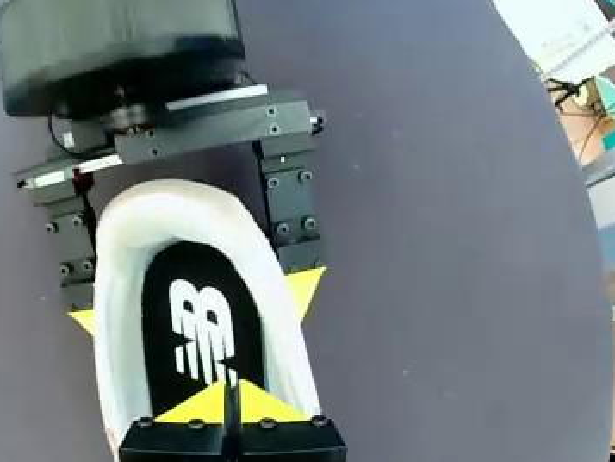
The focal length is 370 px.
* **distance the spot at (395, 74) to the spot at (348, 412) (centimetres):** 25
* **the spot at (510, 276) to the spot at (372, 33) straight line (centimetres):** 22
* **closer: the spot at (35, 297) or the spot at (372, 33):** spot at (35, 297)
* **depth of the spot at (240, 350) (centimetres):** 16
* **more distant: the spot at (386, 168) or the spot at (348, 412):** spot at (386, 168)
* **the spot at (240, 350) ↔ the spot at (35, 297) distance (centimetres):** 14
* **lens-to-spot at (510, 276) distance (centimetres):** 25
